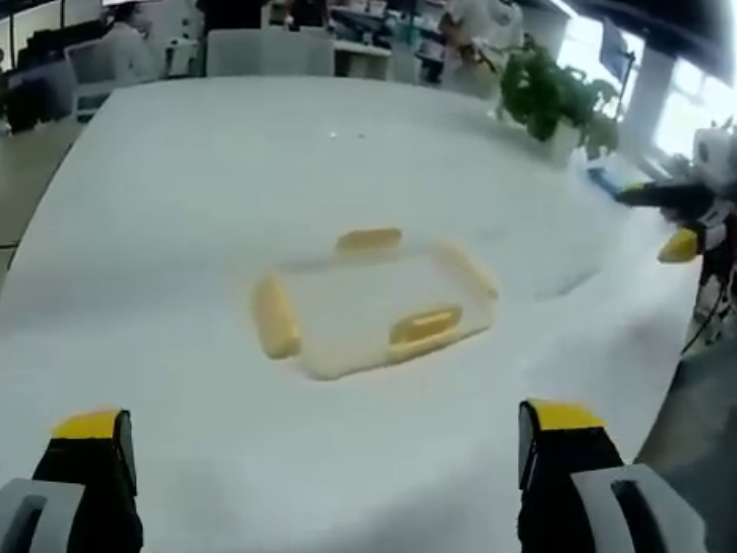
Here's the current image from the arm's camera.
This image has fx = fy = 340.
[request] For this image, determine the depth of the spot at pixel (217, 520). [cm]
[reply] 12.9 cm.
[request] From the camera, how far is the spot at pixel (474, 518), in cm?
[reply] 15.7 cm.
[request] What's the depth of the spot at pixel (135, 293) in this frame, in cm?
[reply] 22.0 cm.
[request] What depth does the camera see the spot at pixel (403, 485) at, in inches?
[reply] 6.7 in.
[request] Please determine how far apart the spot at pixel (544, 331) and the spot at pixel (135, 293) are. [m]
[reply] 0.361 m.
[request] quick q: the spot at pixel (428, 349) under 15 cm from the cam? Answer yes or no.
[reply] No.
